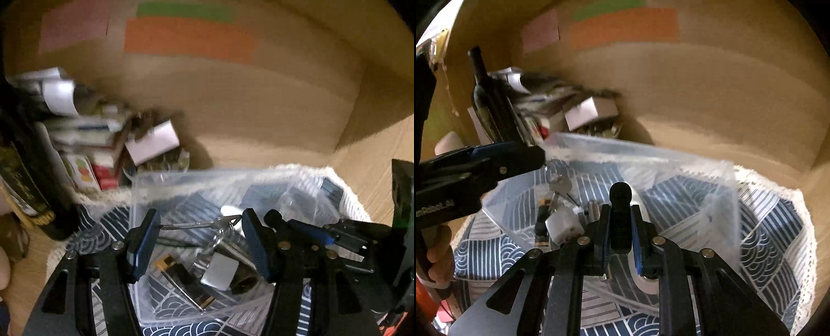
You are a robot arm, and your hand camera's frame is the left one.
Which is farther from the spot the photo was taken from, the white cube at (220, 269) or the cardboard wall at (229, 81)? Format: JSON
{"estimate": "cardboard wall"}

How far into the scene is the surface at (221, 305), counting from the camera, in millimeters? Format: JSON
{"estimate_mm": 144}

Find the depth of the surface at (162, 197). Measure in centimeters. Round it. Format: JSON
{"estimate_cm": 23}

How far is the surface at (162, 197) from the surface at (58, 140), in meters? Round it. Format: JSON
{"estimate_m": 0.16}

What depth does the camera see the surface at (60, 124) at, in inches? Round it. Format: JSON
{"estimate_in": 6}

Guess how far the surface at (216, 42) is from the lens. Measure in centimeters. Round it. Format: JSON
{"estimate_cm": 20}

